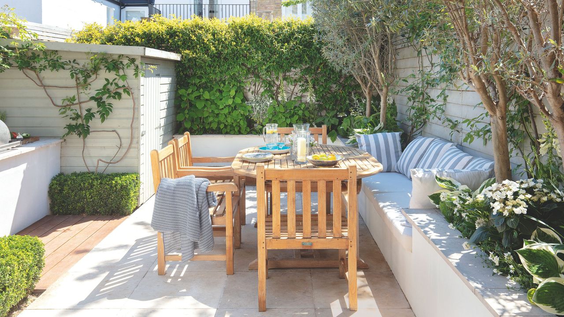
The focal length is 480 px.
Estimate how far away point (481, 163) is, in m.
3.510
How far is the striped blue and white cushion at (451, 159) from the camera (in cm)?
393.4
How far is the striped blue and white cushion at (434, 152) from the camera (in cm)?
435.9
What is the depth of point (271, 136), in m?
4.211
